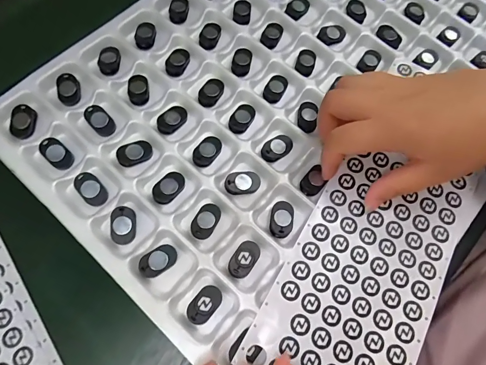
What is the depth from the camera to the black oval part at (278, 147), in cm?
28.7
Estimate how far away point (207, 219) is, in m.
0.257
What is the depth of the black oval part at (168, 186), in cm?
26.5
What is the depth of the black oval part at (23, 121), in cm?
27.6
